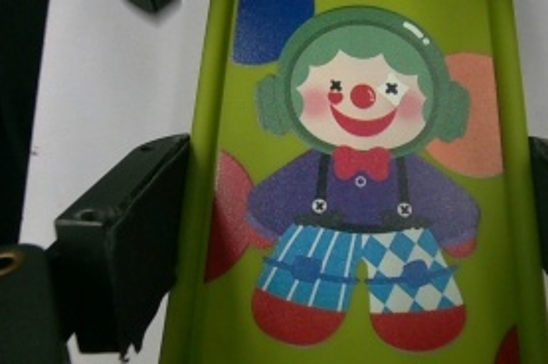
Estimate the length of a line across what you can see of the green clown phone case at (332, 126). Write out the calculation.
Actual size ≈ 6.3 cm
Endpoints: (194, 126), (523, 126)
Size in pixels = 523 − 194 = 329 px
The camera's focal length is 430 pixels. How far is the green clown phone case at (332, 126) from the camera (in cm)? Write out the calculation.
Depth = focal length × actual size / size in pixels = 430 × 6.3 / 329 = 8.2 cm
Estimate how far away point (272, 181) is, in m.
0.082
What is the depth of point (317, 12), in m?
0.091
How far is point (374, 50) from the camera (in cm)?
8.8
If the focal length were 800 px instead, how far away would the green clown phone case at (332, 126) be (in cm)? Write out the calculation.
Depth = focal length × actual size / size in pixels = 800 × 6.3 / 329 = 15.3 cm
